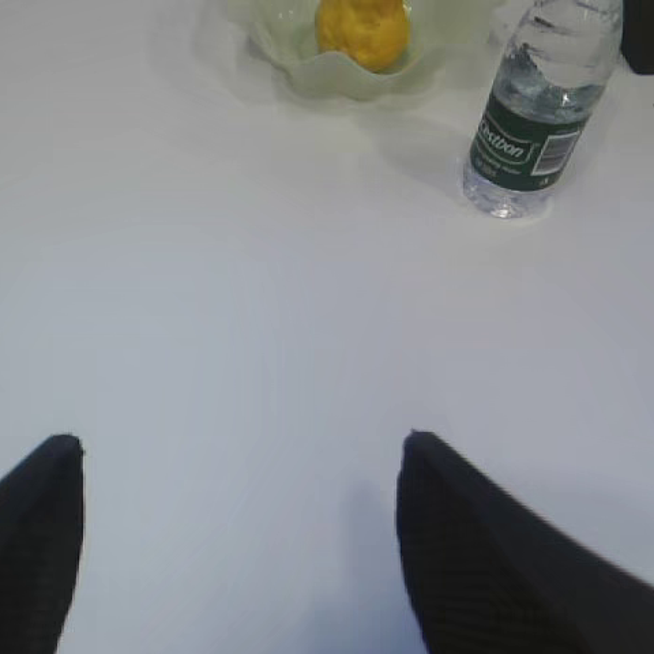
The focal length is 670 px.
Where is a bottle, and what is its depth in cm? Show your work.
Location: (562, 51)
Opposite edges: (495, 80), (587, 121)
Span in pixels = sqrt((587 - 495)^2 + (121 - 80)^2) = 101 px
Real span ≈ 5.5 cm
Depth = focal length * real span / span in pixels = 670 * 5.5 / 101 = 36.5 cm
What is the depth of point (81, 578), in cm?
31.3
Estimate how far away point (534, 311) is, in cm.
39.7
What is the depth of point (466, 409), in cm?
36.0
